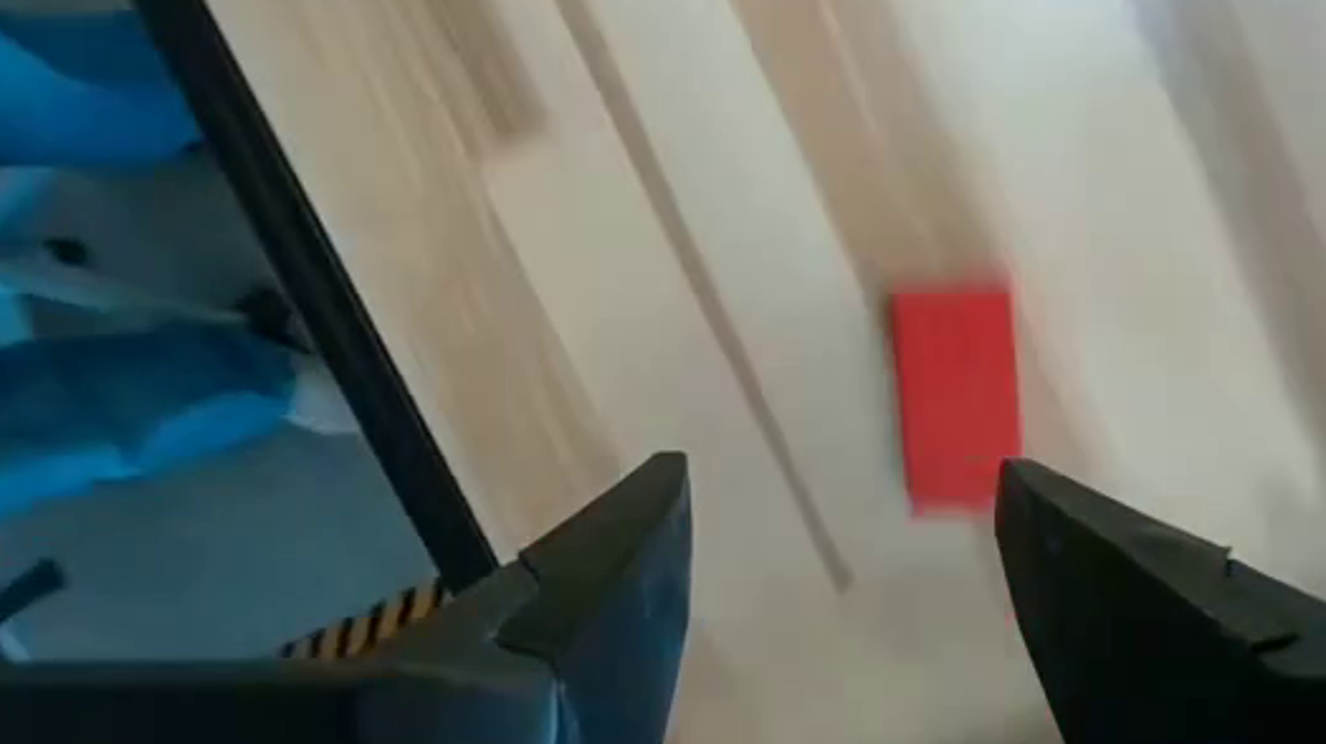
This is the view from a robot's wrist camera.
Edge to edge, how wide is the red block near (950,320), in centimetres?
3.1 centimetres
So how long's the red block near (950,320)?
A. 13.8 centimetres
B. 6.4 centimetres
B
